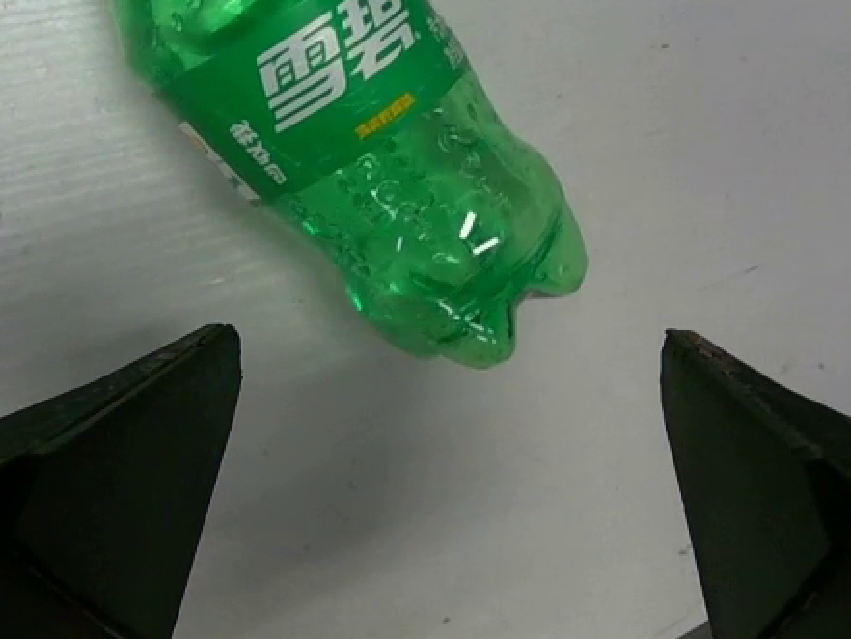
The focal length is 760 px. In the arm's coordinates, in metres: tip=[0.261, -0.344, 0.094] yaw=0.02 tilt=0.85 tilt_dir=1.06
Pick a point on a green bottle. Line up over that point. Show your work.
Green bottle: pixel (276, 20)
Where the gripper would land: (381, 309)
Offset right in the image ≈ -0.025 m
Offset up in the image ≈ 0.062 m
Image right, in the arm's axes = (cos(yaw), sin(yaw)) = (cos(0.02), sin(0.02)) = (1.000, 0.020)
Image up, in the arm's axes = (-sin(yaw), cos(yaw)) = (-0.020, 1.000)
Move = offset right · image right + offset up · image up = -0.025 · (1.000, 0.020) + 0.062 · (-0.020, 1.000) = (-0.026, 0.061) m
Target = tip + move = (0.261, -0.344) + (-0.026, 0.061) = (0.235, -0.283) m
Distance to move = √((-0.026)² + 0.061²) = 0.066 m
Already lined up (within 0.02 m)? 0.066 ≥ 0.02, so no
